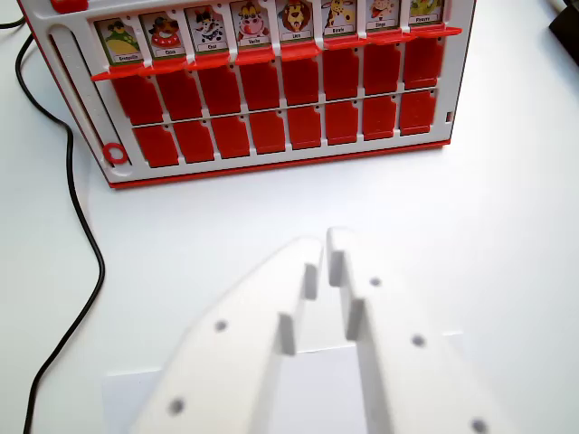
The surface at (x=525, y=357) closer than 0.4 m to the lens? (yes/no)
Yes.
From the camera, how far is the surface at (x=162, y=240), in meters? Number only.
0.277
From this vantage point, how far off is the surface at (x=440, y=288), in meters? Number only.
0.261
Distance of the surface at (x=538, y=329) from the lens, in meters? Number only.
0.251
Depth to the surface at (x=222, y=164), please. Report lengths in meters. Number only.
0.278
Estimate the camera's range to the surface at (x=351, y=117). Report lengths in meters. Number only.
0.261
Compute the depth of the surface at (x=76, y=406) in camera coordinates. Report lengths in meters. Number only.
0.250
